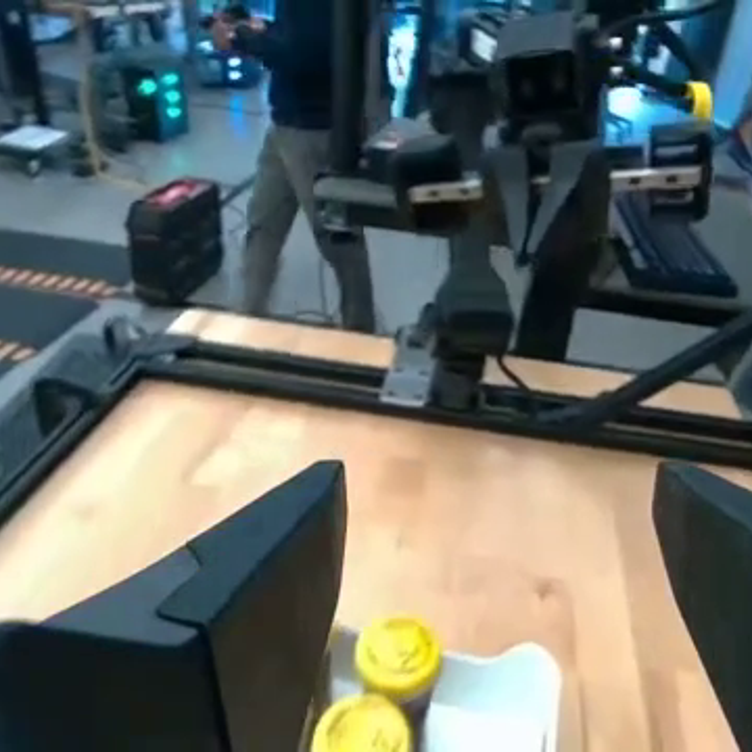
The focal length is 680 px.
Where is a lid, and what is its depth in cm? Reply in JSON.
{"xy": [400, 656], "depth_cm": 37.6}
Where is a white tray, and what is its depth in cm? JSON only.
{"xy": [494, 713], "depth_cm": 46.3}
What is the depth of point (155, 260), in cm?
271.9
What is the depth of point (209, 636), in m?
0.06
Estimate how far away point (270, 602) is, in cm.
7.2
